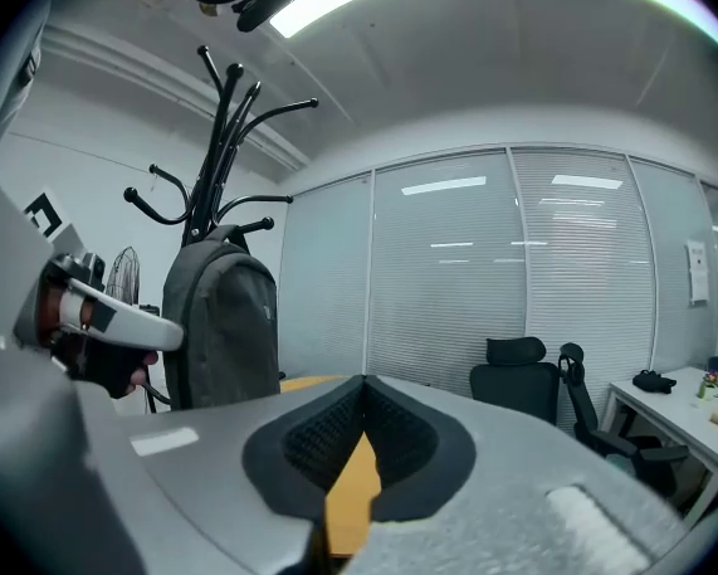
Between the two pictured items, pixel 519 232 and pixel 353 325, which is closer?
pixel 519 232

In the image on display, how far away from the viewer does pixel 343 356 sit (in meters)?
1.469

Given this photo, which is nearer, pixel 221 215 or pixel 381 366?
pixel 221 215

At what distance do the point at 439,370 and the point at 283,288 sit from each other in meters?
1.598

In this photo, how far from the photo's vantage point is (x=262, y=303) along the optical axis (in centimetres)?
27.4

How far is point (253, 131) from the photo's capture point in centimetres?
135.3

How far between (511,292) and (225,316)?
128.9 cm

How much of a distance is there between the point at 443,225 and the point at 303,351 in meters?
1.561

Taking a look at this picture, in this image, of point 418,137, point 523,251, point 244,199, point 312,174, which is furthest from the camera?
point 312,174

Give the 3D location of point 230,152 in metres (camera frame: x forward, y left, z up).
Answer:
(0.279, 0.247, 0.256)

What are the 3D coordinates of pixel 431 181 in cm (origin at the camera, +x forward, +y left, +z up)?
(122.7, -52.8, 77.3)

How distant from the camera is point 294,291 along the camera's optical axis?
1804 millimetres

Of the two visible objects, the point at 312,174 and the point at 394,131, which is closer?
the point at 394,131

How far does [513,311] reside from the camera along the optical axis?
923 mm

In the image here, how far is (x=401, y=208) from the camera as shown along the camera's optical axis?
132.8 cm

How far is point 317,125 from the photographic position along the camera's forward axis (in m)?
1.911

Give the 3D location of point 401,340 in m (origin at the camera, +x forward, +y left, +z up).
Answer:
(1.254, -0.291, -0.362)

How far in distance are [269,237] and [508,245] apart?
212.7 cm

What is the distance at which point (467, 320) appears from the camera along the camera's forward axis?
3.470 ft

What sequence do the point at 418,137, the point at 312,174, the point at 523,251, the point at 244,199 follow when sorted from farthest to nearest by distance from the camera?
the point at 312,174
the point at 418,137
the point at 523,251
the point at 244,199

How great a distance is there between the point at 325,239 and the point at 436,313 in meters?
1.123

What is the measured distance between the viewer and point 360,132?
5.189ft

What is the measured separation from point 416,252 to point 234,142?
3.816 ft
